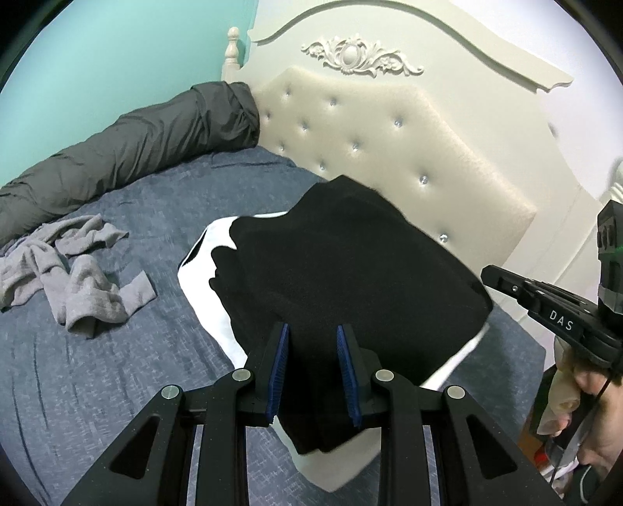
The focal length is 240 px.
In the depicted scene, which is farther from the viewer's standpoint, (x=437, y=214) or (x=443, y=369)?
(x=437, y=214)

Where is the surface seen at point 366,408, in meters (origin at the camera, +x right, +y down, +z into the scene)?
(0.017, 0.045, 0.064)

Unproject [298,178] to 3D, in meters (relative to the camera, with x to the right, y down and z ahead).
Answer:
(-0.040, -0.255, 0.672)

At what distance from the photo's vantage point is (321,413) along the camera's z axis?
0.11 m

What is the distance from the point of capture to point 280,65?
585 mm

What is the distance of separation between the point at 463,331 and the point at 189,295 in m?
0.30

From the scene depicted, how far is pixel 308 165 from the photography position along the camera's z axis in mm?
699

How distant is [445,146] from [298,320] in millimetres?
461

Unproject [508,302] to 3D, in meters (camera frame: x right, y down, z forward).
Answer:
(0.460, 0.088, 0.418)

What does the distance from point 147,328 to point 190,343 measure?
8.6cm

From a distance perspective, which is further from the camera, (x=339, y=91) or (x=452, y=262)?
(x=339, y=91)

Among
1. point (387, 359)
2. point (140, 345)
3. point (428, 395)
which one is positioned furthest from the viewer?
point (140, 345)

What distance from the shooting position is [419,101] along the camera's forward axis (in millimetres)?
378

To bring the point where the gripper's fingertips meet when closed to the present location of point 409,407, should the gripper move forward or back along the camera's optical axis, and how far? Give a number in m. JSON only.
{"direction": "back", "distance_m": 0.073}

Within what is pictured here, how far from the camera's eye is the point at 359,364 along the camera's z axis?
8.2 centimetres

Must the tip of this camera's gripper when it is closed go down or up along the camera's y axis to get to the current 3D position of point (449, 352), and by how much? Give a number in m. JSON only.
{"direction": "down", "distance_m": 0.032}

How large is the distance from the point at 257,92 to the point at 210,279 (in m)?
0.79

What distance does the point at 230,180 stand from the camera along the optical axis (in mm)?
647

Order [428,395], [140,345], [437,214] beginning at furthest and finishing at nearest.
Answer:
[437,214] → [140,345] → [428,395]

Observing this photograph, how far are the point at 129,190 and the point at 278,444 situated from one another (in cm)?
79.7

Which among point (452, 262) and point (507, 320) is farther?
point (507, 320)

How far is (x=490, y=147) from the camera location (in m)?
0.33

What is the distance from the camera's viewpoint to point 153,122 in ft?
1.94

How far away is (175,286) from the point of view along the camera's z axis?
1.255 feet

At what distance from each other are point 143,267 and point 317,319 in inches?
17.02

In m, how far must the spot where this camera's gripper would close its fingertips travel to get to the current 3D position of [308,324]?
0.01

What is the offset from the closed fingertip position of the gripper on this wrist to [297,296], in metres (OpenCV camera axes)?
(-0.009, -0.014, 0.026)
